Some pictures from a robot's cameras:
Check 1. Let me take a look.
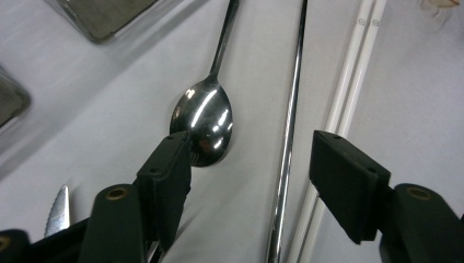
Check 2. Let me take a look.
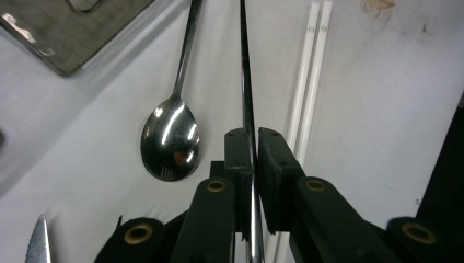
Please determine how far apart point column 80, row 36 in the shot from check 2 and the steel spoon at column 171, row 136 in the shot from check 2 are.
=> 0.090 m
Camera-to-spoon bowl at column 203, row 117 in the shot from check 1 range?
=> 0.140 m
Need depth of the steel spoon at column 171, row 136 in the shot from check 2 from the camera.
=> 0.149 m
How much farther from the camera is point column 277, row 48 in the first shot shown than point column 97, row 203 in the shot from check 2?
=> 0.026 m
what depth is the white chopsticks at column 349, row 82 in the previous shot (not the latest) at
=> 0.165 m
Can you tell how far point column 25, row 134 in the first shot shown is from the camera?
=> 0.141 m
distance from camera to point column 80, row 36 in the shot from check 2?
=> 0.155 m
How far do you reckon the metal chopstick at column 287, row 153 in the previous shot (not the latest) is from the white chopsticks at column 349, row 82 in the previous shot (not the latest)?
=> 0.069 m
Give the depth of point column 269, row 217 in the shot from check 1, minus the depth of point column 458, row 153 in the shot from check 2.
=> -0.029 m
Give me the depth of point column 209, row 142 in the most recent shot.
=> 0.160 m
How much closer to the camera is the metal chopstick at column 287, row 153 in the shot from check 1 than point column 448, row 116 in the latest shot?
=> 0.027 m
